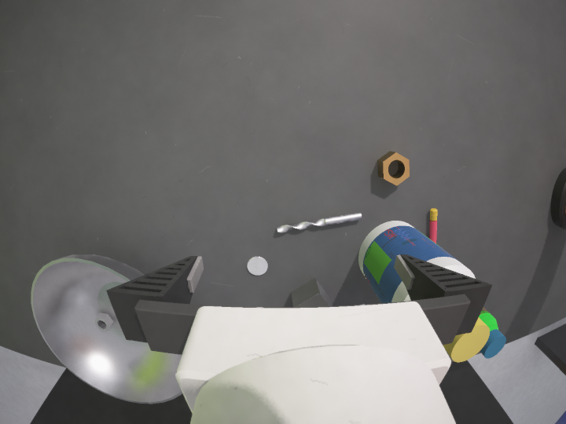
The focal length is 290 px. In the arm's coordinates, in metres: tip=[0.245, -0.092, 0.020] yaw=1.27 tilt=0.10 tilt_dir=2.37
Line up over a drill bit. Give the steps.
Drill bit: at (321, 222)
Spot straight below the gripper: (286, 205)
Gap right in the picture ≈ 0.032 m
Gap up in the picture ≈ -0.014 m
Picture right, in the arm's axes = (cos(yaw), sin(yaw)) = (cos(1.27), sin(1.27)) = (0.296, 0.955)
Picture up, in the arm's axes = (-sin(yaw), cos(yaw)) = (-0.955, 0.296)
Move = gap right × picture right + gap up × picture up = 0.032 × (0.296, 0.955) + (-0.014) × (-0.955, 0.296) = (0.023, 0.026) m
Target = tip + move = (0.245, -0.092) + (0.023, 0.026) = (0.268, -0.066) m
Distance to move = √(0.023² + 0.026²) = 0.035 m
Already lined up (within 0.02 m)? 0.035 ≥ 0.02, so no
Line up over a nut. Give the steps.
Nut: at (401, 169)
Spot straight below the gripper: (286, 205)
Gap right in the picture ≈ 0.103 m
Gap up in the picture ≈ 0.035 m
Picture right, in the arm's axes = (cos(yaw), sin(yaw)) = (cos(1.27), sin(1.27)) = (0.296, 0.955)
Picture up, in the arm's axes = (-sin(yaw), cos(yaw)) = (-0.955, 0.296)
Move = gap right × picture right + gap up × picture up = 0.103 × (0.296, 0.955) + 0.035 × (-0.955, 0.296) = (-0.003, 0.109) m
Target = tip + move = (0.245, -0.092) + (-0.003, 0.109) = (0.242, 0.017) m
Distance to move = √((-0.003)² + 0.109²) = 0.109 m
Already lined up (within 0.02 m)? 0.109 ≥ 0.02, so no
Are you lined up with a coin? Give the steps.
Coin: at (257, 265)
Spot straight below the gripper: (286, 205)
Gap right in the picture ≈ -0.027 m
Gap up in the picture ≈ -0.058 m
Picture right, in the arm's axes = (cos(yaw), sin(yaw)) = (cos(1.27), sin(1.27)) = (0.296, 0.955)
Picture up, in the arm's axes = (-sin(yaw), cos(yaw)) = (-0.955, 0.296)
Move = gap right × picture right + gap up × picture up = -0.027 × (0.296, 0.955) + (-0.058) × (-0.955, 0.296) = (0.047, -0.043) m
Target = tip + move = (0.245, -0.092) + (0.047, -0.043) = (0.292, -0.135) m
Distance to move = √(0.047² + (-0.043)²) = 0.064 m
Lined up (within 0.02 m)? 0.064 ≥ 0.02, so no
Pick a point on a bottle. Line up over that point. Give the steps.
Bottle: at (391, 286)
Spot straight below the gripper: (286, 205)
Gap right in the picture ≈ 0.072 m
Gap up in the picture ≈ -0.040 m
Picture right, in the arm's axes = (cos(yaw), sin(yaw)) = (cos(1.27), sin(1.27)) = (0.296, 0.955)
Picture up, in the arm's axes = (-sin(yaw), cos(yaw)) = (-0.955, 0.296)
Move = gap right × picture right + gap up × picture up = 0.072 × (0.296, 0.955) + (-0.040) × (-0.955, 0.296) = (0.060, 0.057) m
Target = tip + move = (0.245, -0.092) + (0.060, 0.057) = (0.305, -0.035) m
Distance to move = √(0.060² + 0.057²) = 0.083 m
Already lined up (within 0.02 m)? 0.083 ≥ 0.02, so no
